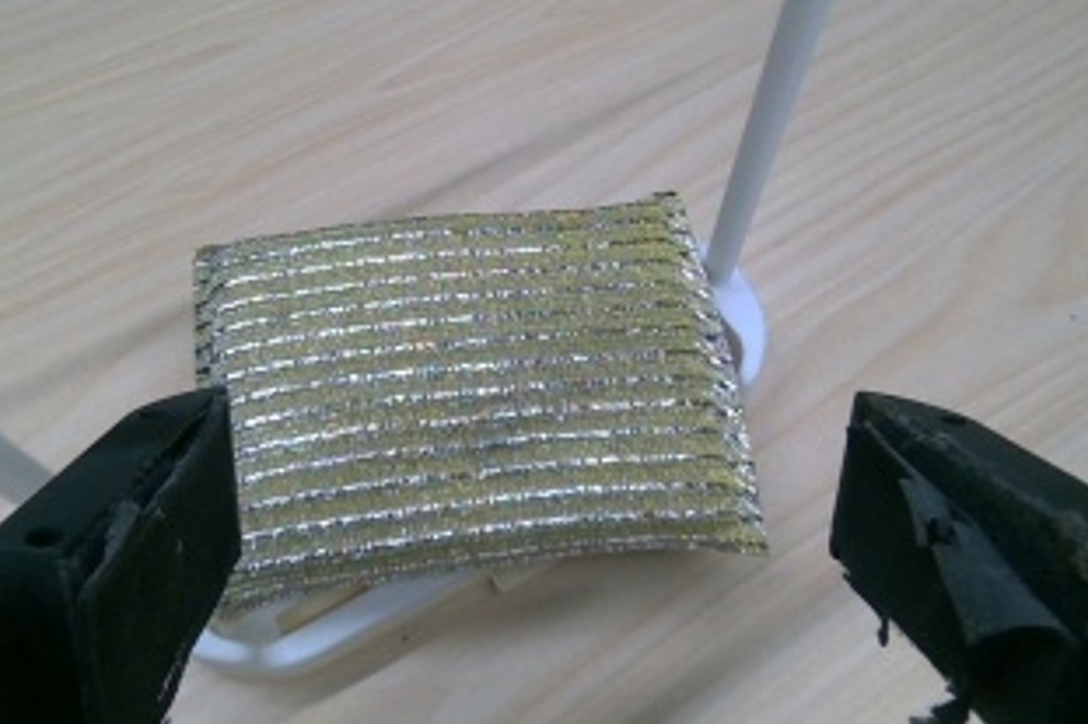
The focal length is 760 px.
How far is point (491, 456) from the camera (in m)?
0.166
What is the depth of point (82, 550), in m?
0.065
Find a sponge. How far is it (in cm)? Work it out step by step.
Pixel: (474, 400)
Edges: (446, 216), (490, 563)
Size in the image = √((490 - 446)² + (563 - 216)²) = 350 px
Physical size ≈ 8.5 cm
Depth = focal length · physical size / size in the image = 760 · 8.5 / 350 = 18.5 cm
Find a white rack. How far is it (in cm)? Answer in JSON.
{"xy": [327, 624], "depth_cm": 17.0}
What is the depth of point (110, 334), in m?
0.233
